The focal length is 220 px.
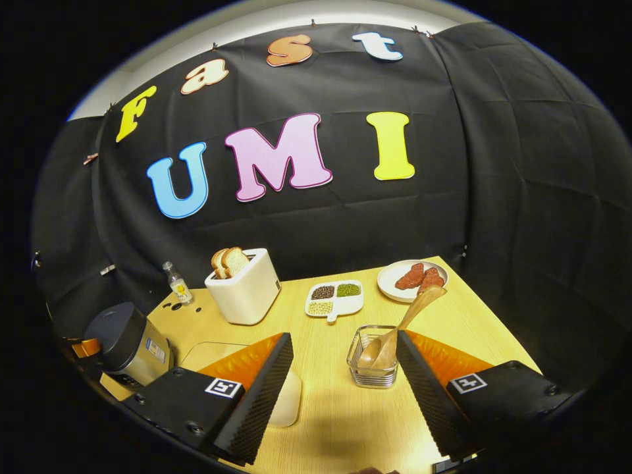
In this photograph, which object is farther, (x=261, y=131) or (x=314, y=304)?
(x=261, y=131)

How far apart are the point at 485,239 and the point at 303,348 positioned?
87.8 centimetres

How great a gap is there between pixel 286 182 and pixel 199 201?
13.90 inches

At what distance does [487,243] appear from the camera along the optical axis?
0.704 m

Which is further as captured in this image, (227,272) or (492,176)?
(492,176)

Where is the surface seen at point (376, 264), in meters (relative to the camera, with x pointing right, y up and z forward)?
(0.250, -0.129, 0.843)

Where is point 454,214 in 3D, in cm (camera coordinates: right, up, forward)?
(61.8, 11.8, 80.0)

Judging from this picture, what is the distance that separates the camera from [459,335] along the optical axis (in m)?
0.307

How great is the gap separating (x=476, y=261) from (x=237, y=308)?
1004 millimetres

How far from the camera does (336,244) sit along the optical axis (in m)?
0.803

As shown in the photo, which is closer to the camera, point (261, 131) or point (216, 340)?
point (216, 340)

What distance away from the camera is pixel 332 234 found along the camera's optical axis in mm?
787

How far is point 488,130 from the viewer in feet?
1.774

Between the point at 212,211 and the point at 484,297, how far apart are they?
1.275 meters

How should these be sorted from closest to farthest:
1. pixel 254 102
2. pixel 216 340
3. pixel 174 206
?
pixel 216 340, pixel 254 102, pixel 174 206

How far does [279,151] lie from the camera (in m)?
0.679

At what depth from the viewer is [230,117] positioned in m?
0.620

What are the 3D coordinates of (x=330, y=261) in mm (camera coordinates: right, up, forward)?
(57, -107, 821)

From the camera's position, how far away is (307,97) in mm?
619

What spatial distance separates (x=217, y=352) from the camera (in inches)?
16.52

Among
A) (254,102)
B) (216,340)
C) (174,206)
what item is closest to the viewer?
(216,340)

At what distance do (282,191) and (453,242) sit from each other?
80.5 centimetres

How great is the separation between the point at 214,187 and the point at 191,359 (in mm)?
649
